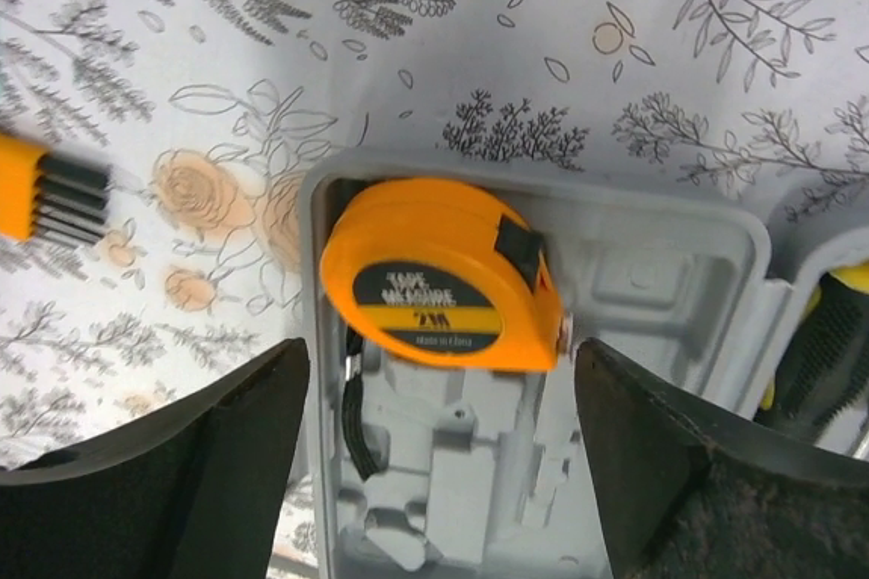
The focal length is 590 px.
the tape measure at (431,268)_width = 60 mm
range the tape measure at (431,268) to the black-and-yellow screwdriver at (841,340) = 105 mm
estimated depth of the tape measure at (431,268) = 140 mm
